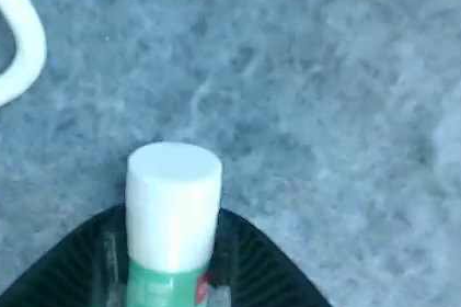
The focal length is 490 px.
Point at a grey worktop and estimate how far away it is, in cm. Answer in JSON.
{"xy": [356, 30], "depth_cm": 10.5}
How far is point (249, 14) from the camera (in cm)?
10.4
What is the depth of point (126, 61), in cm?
10.9
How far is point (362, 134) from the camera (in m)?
0.11
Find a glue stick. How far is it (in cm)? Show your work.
Position in the image: (173, 194)
Edge pixels: (129, 266), (207, 266)
Size in the image = 207 − 129 = 78 px
Physical size ≈ 1.8 cm
Distance = focal length × physical size ÷ size in the image = 490 × 1.8 ÷ 78 = 11.3 cm
